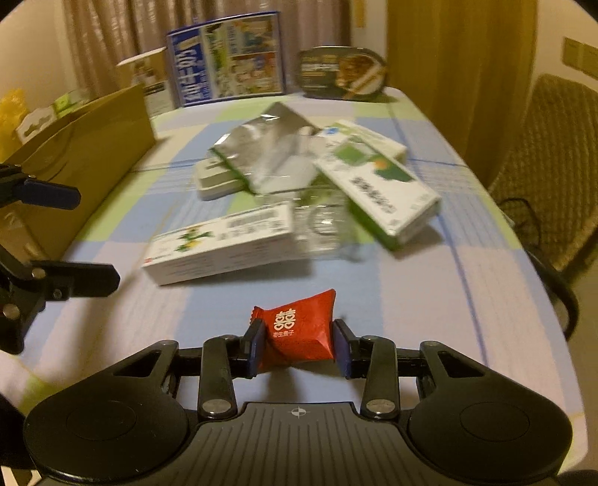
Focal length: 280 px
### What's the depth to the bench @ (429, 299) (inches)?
7.5 in.

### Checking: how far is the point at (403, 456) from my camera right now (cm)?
4.0 cm.

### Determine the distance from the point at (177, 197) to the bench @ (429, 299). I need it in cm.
29.2 cm.

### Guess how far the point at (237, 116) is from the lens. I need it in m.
0.507 m.

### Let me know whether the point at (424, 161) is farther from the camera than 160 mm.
Yep.

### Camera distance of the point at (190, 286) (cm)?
21.4 cm.

